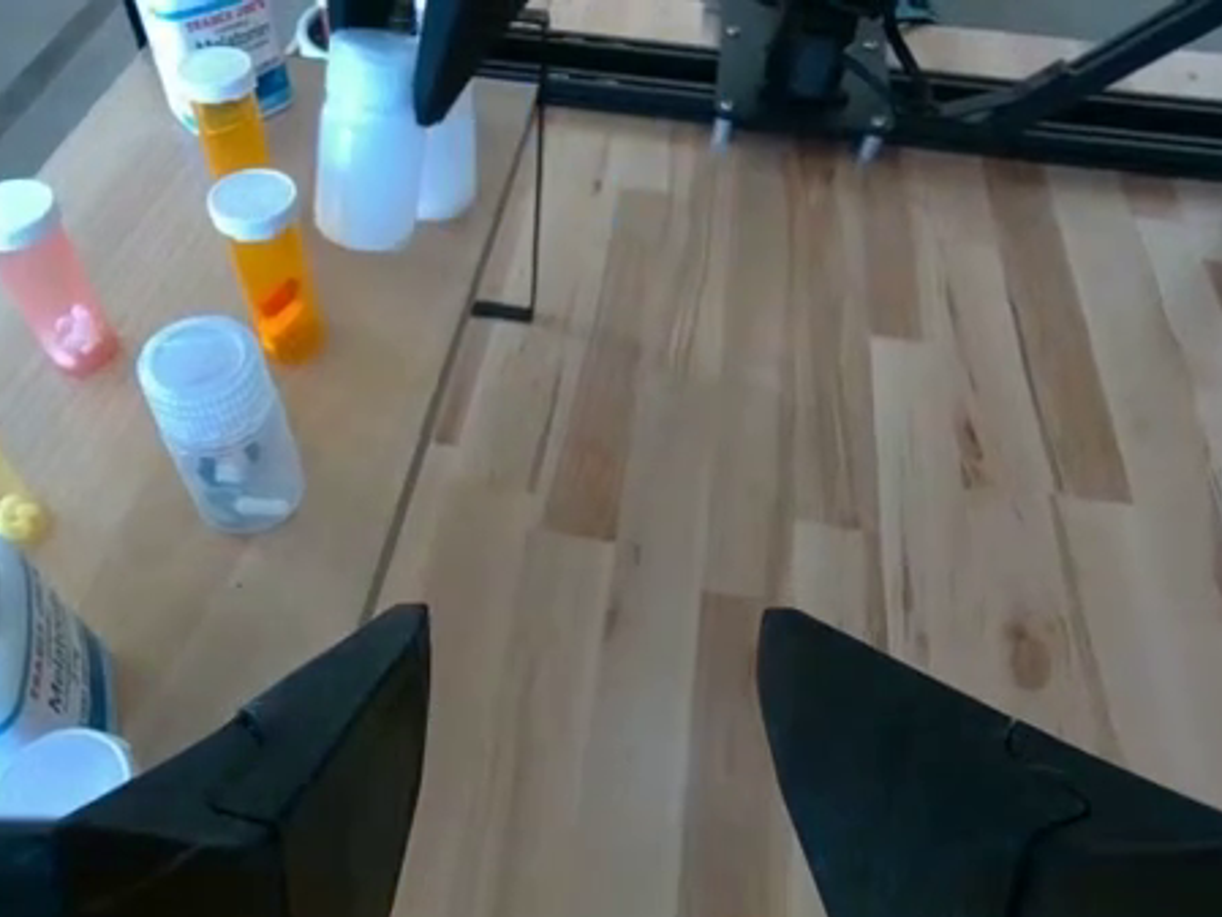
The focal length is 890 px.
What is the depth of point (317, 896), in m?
0.064
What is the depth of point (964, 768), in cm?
6.7
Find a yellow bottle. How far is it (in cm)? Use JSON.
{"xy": [213, 72], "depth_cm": 31.4}
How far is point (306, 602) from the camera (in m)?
0.257
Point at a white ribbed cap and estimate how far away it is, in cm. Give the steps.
Location: (208, 385)
Edges: (185, 322), (228, 445)
Span in the image = sqrt((228 - 185)^2 + (445 - 322)^2) = 130 px
Physical span ≈ 3.4 cm
Depth = focal length * physical span / span in the image = 890 * 3.4 / 130 = 23.3 cm
